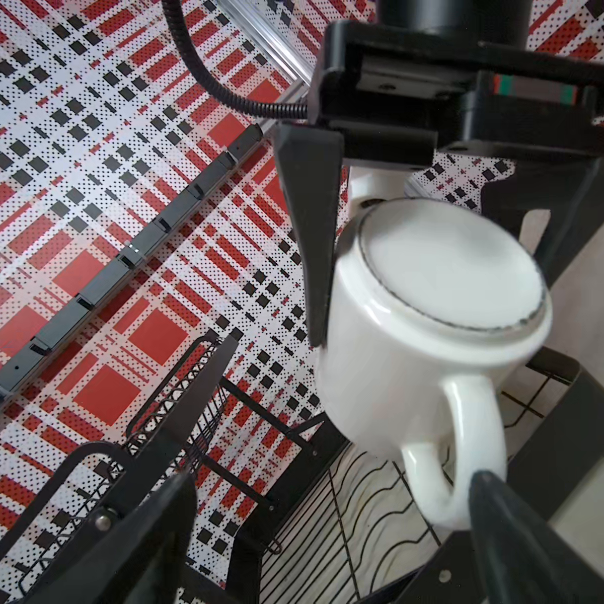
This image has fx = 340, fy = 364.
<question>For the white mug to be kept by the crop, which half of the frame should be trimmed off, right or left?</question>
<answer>Left</answer>
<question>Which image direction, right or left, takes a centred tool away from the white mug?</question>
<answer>Left</answer>
